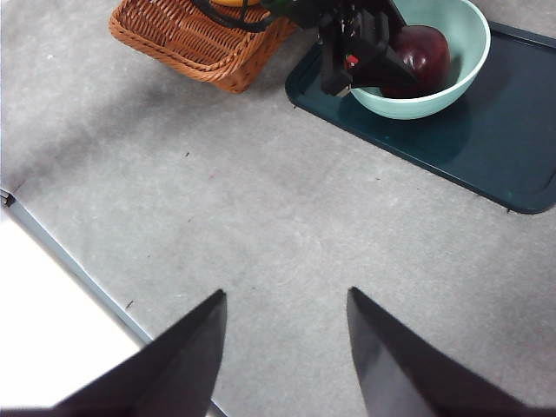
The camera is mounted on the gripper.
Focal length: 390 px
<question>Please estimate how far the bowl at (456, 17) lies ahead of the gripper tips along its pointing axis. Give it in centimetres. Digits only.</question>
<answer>26</answer>
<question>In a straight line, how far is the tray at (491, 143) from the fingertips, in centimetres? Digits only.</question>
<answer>28</answer>
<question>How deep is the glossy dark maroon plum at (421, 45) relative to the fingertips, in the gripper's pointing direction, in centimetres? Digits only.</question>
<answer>23</answer>
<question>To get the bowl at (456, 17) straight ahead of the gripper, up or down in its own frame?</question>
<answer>up</answer>
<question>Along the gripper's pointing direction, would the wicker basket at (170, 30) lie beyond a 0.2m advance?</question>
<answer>yes</answer>
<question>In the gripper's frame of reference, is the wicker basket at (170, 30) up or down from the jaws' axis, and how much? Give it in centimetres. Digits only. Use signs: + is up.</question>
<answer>10</answer>
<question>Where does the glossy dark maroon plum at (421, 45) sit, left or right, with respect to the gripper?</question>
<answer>right</answer>
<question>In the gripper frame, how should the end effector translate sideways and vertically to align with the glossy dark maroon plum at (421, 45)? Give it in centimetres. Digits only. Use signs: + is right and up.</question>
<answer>[11, 8]</answer>
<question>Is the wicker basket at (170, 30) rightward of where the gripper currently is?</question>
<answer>no</answer>
